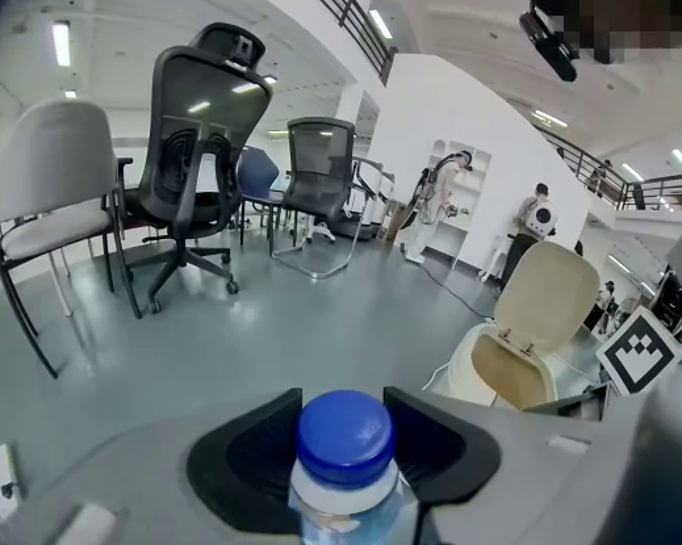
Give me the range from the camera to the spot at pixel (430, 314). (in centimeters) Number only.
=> 126.6
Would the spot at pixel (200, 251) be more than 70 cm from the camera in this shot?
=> Yes.
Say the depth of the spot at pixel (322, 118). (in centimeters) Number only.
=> 100.2
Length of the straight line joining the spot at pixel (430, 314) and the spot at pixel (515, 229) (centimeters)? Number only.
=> 274.1
